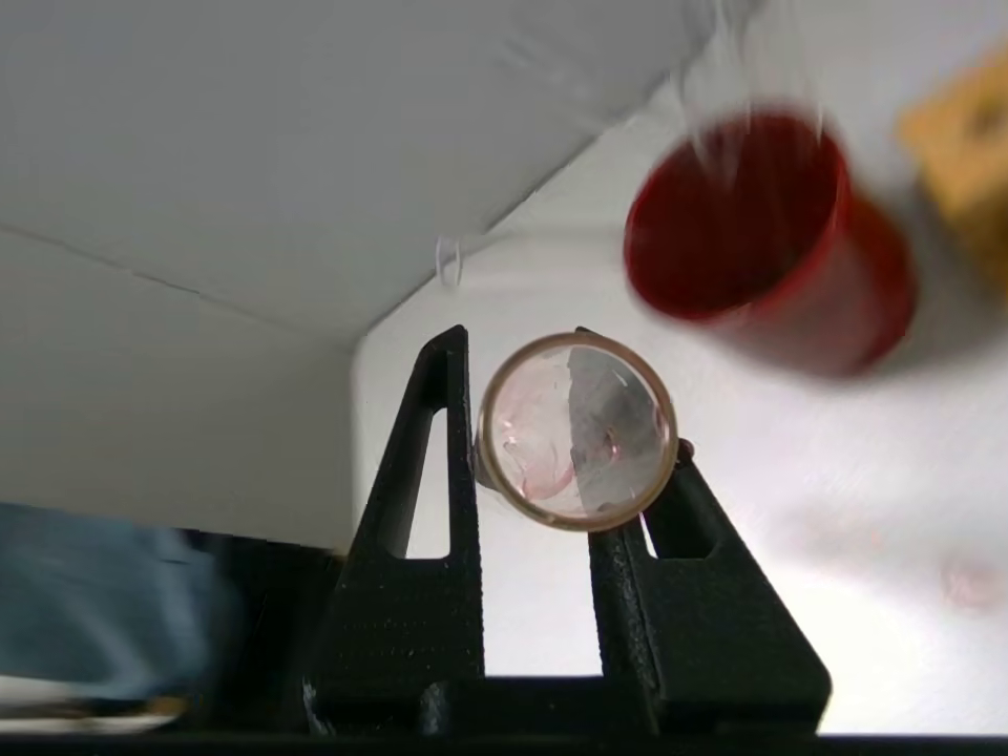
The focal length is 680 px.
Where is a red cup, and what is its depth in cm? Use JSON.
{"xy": [764, 253], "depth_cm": 27.0}
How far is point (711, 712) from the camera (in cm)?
6.7
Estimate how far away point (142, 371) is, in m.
0.60
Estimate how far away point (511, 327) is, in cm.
44.0
